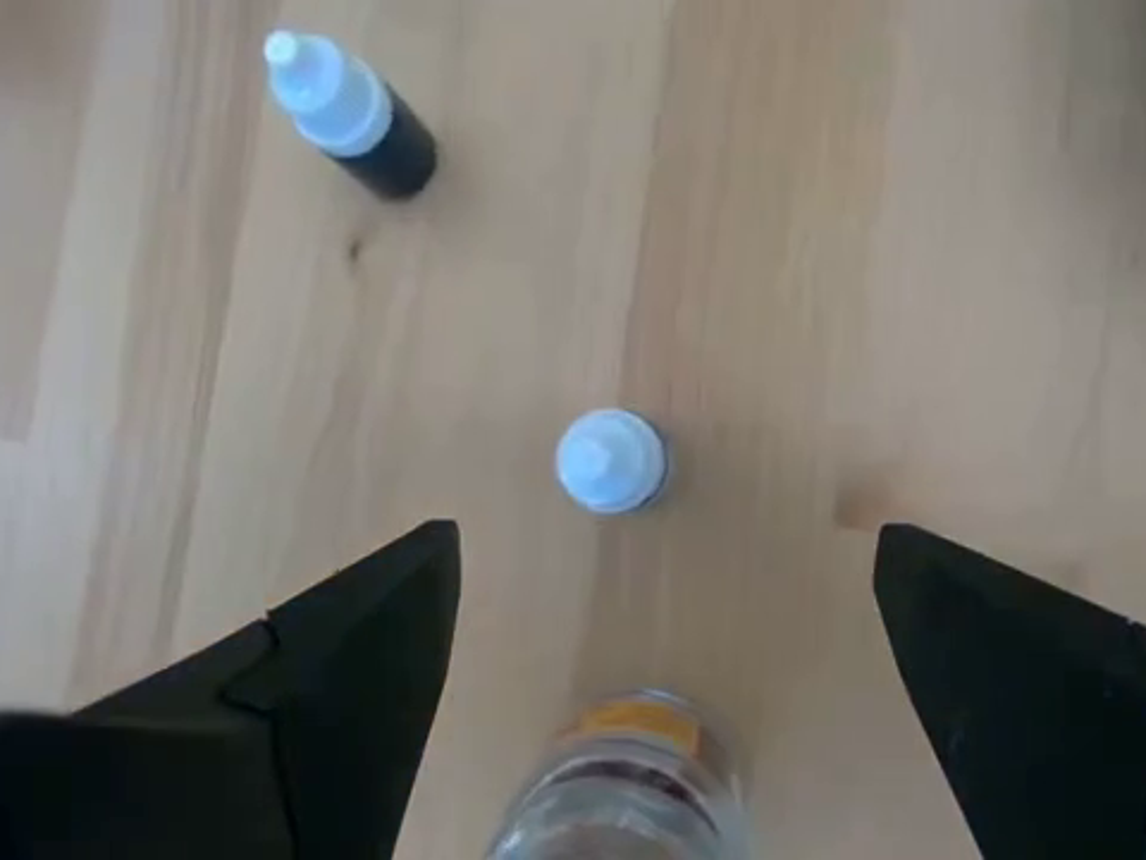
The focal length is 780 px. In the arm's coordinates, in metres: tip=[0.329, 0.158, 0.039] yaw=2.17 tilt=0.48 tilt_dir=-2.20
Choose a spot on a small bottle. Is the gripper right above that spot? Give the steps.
Small bottle: pixel (607, 462)
Going straight down, the gripper lands at: (697, 539)
Offset right in the picture ≈ -0.011 m
Offset up in the picture ≈ 0.014 m
Picture right, in the arm's axes = (cos(yaw), sin(yaw)) = (cos(2.17), sin(2.17)) = (-0.564, 0.826)
Picture up, in the arm's axes = (-sin(yaw), cos(yaw)) = (-0.826, -0.564)
Move = offset right × picture right + offset up × picture up = -0.011 × (-0.564, 0.826) + 0.014 × (-0.826, -0.564) = (-0.005, -0.017) m
Target = tip + move = (0.329, 0.158) + (-0.005, -0.017) = (0.324, 0.141) m
Distance to move = √((-0.005)² + (-0.017)²) = 0.018 m
Lined up (within 0.02 m)? 0.018 < 0.02, so yes
